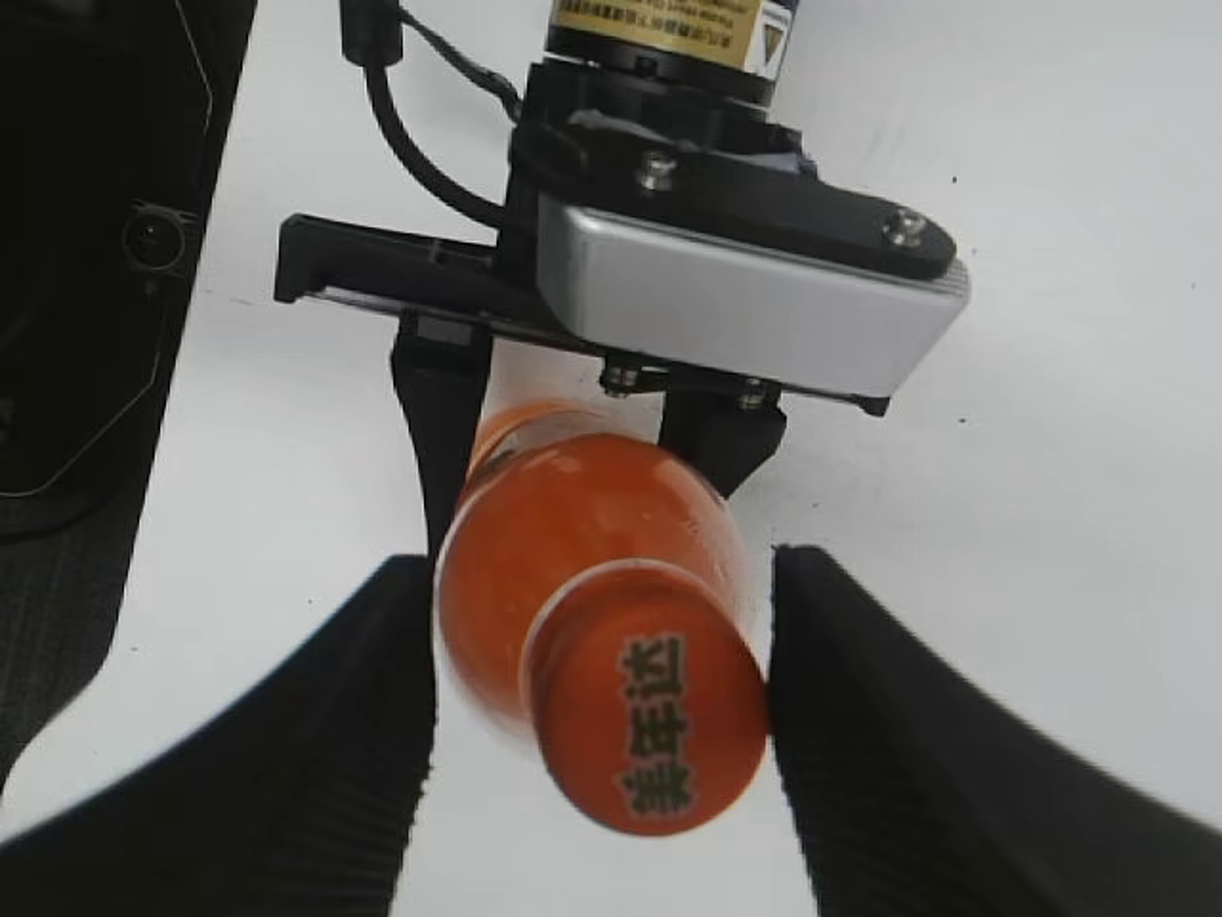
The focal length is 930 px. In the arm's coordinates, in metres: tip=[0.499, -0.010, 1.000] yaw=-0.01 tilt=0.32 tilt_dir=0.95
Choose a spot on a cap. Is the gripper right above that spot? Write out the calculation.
Cap: at (650, 726)
Going straight down, the gripper lands at: (606, 620)
Offset right in the image ≈ 0.004 m
Offset up in the image ≈ -0.012 m
Image right, in the arm's axes = (cos(yaw), sin(yaw)) = (cos(-0.01), sin(-0.01)) = (1.000, -0.010)
Image up, in the arm's axes = (-sin(yaw), cos(yaw)) = (0.010, 1.000)
Move = offset right * image right + offset up * image up = 0.004 * (1.000, -0.010) + (-0.012) * (0.010, 1.000) = (0.004, -0.012) m
Target = tip + move = (0.499, -0.010) + (0.004, -0.012) = (0.503, -0.022) m
Length of the move = sqrt(0.004^2 + (-0.012)^2) = 0.013 m
Lined up (within 0.02 m)? 0.013 < 0.02, so yes
